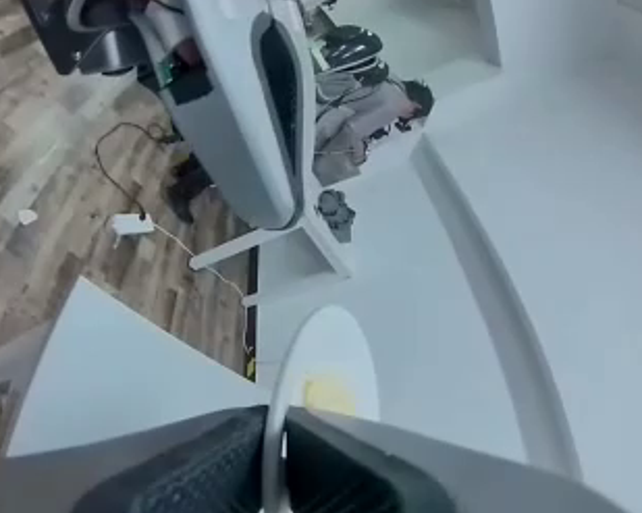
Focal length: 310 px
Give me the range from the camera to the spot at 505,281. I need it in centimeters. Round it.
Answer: 145 cm
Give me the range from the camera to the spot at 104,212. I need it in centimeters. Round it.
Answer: 124 cm
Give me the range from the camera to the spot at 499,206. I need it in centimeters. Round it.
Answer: 154 cm
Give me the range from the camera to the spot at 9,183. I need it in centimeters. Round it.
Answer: 82 cm
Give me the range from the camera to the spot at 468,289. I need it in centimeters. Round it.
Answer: 153 cm
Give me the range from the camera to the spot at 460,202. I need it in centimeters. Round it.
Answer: 181 cm
